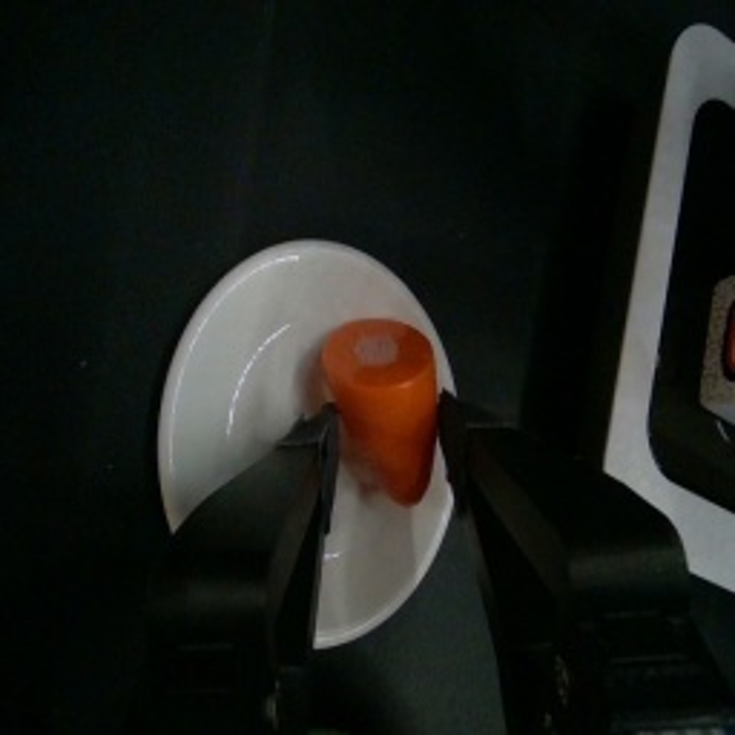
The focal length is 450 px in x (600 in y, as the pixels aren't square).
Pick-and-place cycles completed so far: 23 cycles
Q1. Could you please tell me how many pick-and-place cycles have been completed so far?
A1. 23 cycles

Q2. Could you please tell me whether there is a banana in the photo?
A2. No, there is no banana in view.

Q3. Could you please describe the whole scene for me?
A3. A black two-fingered gripper is positioned around an orange, tapered object that looks like a carrot piece, over a white oval dish. The dish rests on a dark surface. At the right edge, part of a white-framed item with a dark interior is visible.

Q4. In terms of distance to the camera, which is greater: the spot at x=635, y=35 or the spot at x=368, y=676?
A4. the spot at x=635, y=35

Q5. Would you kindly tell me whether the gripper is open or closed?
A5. Partly open, around an object.

